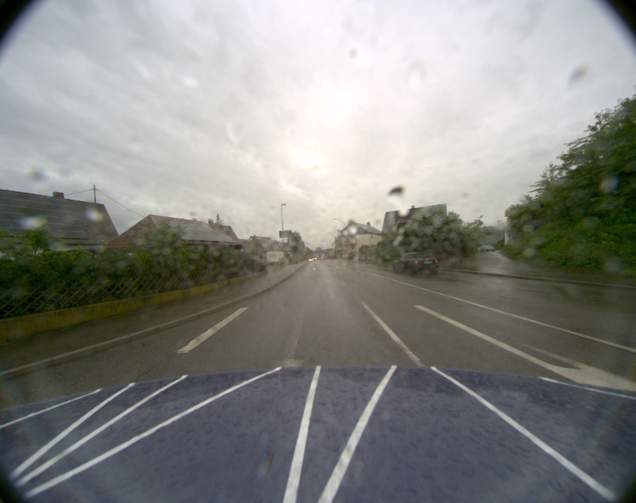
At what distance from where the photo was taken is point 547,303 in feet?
21.7

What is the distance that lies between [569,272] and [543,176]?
10.7 m

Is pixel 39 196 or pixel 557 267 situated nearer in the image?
pixel 557 267

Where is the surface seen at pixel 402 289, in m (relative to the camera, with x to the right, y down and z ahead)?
(3.54, 1.51, 9.49)

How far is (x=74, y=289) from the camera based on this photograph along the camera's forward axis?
5483 millimetres

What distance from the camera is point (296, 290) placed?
10046 mm

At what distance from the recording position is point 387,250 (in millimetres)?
28846

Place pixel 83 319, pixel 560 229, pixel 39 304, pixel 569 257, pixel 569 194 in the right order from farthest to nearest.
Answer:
pixel 560 229 > pixel 569 194 > pixel 569 257 > pixel 83 319 > pixel 39 304

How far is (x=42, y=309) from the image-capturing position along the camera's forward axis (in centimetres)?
483

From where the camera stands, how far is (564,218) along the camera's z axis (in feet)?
55.8

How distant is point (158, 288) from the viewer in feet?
24.2

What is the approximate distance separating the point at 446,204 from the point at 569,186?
25.7m

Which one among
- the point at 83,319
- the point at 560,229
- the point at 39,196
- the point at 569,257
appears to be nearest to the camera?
the point at 83,319

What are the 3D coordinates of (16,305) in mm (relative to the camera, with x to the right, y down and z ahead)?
(-6295, 1061, 4640)

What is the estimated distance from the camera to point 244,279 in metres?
12.3

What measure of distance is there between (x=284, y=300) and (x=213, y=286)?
136 inches

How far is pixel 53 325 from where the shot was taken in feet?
16.2

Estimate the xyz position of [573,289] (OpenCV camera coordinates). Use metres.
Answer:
(9.30, 1.31, 8.17)

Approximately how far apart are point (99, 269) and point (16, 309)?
151 centimetres

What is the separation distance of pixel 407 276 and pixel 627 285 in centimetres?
824

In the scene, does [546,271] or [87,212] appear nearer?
[546,271]

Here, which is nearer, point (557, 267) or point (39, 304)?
point (39, 304)

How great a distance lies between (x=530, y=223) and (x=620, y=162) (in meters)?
15.0
